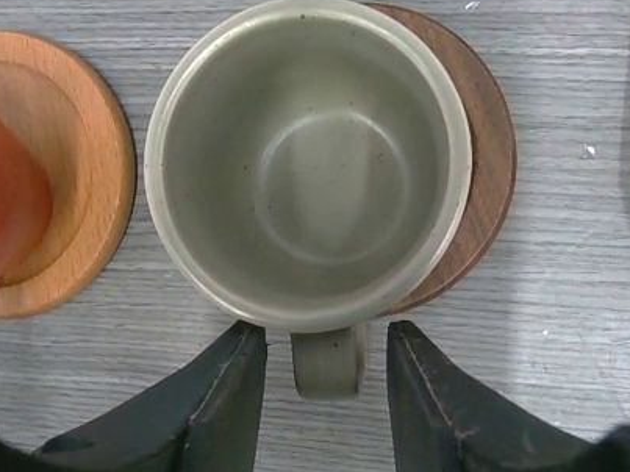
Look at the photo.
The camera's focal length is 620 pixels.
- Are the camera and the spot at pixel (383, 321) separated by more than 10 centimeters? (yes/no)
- Yes.
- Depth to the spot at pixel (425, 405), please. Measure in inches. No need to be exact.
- Around 4 inches.
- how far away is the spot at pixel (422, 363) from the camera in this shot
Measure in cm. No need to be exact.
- Around 11 centimeters.
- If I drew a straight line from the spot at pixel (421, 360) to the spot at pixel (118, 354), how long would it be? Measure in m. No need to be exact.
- Around 0.11 meters.
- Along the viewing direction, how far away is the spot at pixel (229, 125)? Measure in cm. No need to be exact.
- Around 14 centimeters.
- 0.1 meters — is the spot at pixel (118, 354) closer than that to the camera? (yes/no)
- No.
